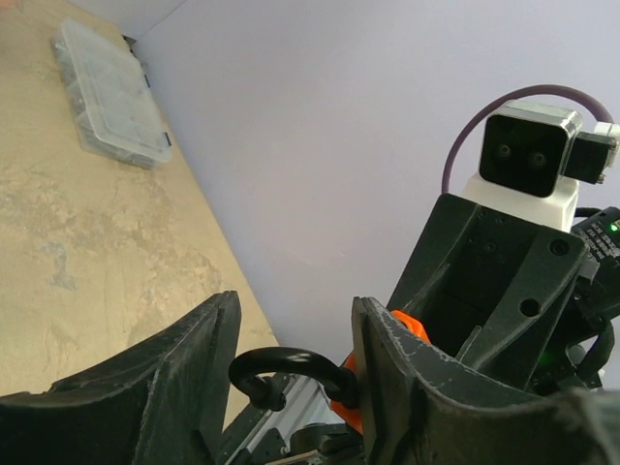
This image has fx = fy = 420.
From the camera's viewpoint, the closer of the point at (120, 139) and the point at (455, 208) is the point at (455, 208).
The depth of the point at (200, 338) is 10.0 cm.
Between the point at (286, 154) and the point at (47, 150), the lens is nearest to the point at (47, 150).
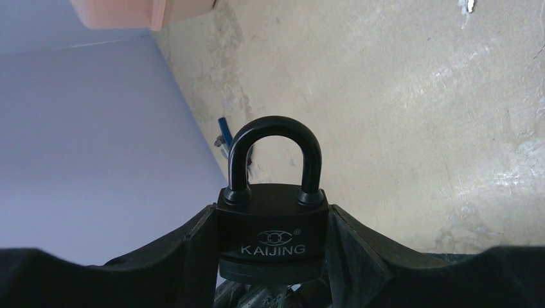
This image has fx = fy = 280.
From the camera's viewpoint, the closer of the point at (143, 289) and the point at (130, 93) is the point at (143, 289).
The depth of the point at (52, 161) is 64.7 cm.
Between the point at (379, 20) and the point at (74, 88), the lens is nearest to the point at (379, 20).
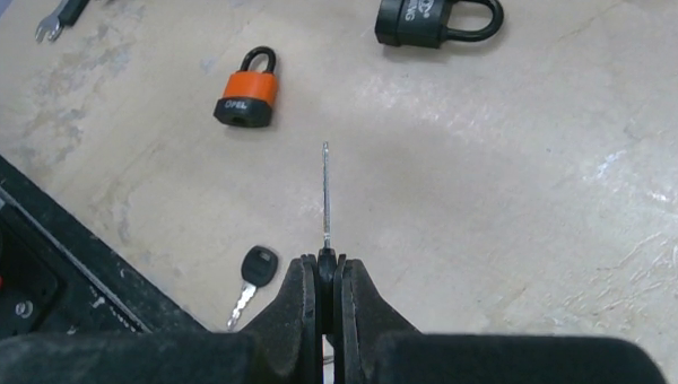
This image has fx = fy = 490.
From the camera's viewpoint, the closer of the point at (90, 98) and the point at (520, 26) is the point at (520, 26).
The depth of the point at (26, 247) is 43.5 cm.
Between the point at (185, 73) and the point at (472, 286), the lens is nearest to the point at (472, 286).
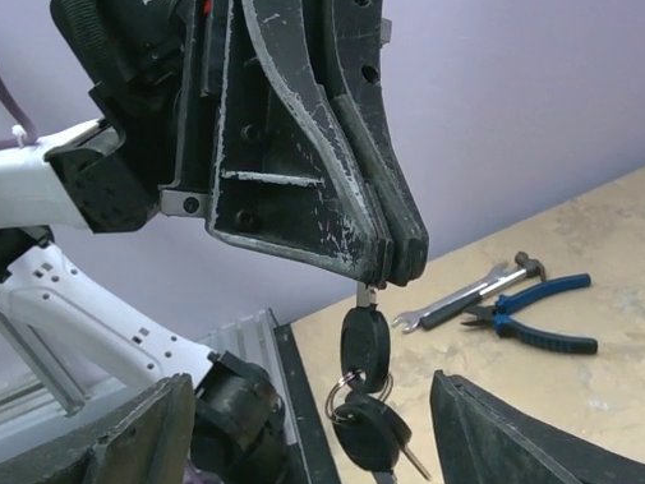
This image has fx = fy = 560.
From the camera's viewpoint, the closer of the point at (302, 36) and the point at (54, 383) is the point at (302, 36).
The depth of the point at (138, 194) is 30.7 cm.
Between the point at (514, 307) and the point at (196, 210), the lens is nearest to the point at (196, 210).
